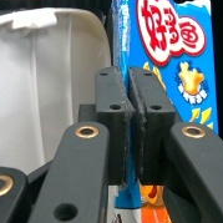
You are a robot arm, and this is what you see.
Question: camera to the bag @ x=167, y=65 distance pls
Give it in meters. Round it.
Answer: 0.14 m

Question: Figure out whether the surface at x=67, y=65 or the surface at x=13, y=92 is nearer the camera.
Answer: The surface at x=13, y=92

Question: What's the distance to the surface at x=105, y=62 from the camera position, in meters? Round it.
Answer: 0.20 m

Question: Length of the straight line joining the bag @ x=167, y=65 and the surface at x=142, y=77, in meters? Round it.
Answer: 0.04 m

Question: I wonder if the surface at x=152, y=36 is further away from the camera than the surface at x=6, y=49. Reply YES or NO.
Answer: YES

